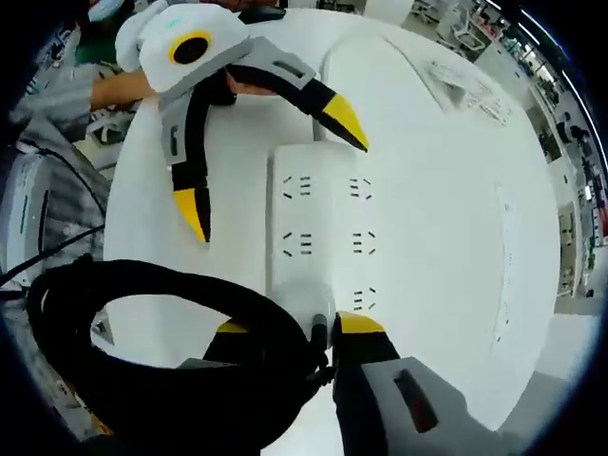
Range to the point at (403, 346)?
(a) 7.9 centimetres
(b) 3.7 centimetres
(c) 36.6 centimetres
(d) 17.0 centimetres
d
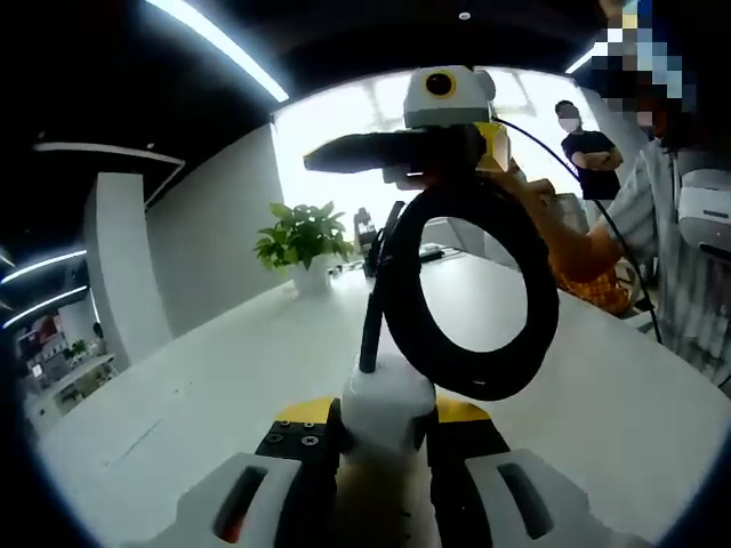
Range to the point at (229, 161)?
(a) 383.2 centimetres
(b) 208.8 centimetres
b
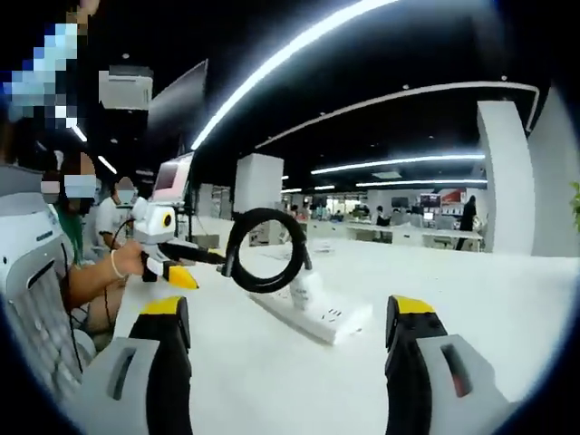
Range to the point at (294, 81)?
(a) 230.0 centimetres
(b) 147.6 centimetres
a
